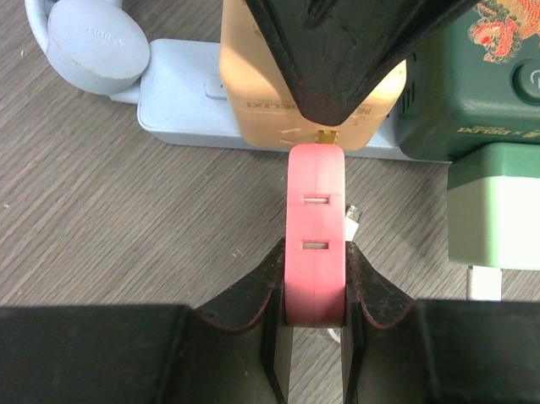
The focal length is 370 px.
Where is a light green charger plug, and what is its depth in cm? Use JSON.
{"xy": [502, 177], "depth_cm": 12.8}
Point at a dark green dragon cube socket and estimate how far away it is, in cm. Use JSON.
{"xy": [509, 78], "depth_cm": 11.3}
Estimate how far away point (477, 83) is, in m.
0.112
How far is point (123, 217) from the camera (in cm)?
18.2
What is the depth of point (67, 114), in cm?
18.3
